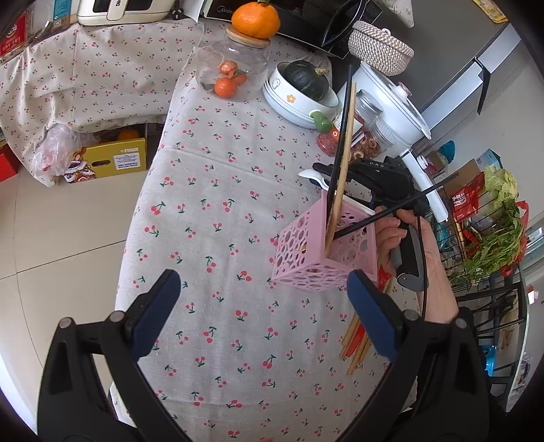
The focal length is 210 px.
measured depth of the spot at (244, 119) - 0.336 m
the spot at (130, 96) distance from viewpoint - 0.363 m
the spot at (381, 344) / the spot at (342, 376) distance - 0.234 m
